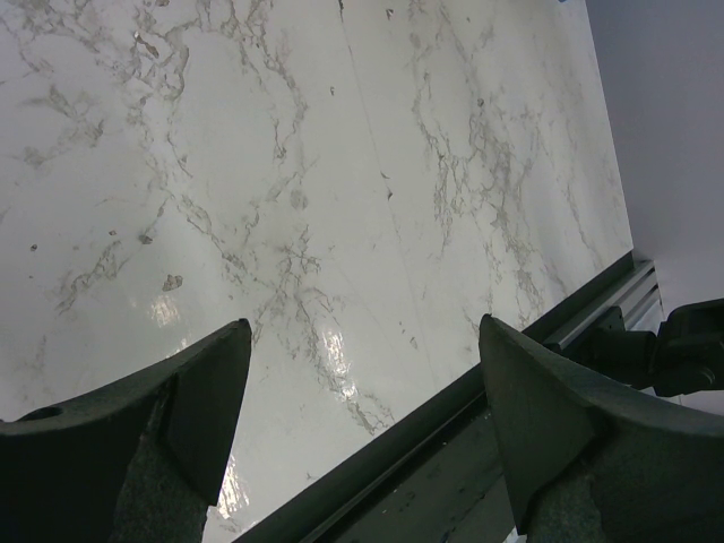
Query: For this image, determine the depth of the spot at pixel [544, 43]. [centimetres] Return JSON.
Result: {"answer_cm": 54.1}
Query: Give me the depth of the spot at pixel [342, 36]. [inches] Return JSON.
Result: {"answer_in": 12.4}
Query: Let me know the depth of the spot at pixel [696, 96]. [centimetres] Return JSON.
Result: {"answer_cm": 63.3}
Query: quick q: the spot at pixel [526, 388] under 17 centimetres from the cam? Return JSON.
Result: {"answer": true}
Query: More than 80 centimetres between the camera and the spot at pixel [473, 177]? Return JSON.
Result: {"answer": false}
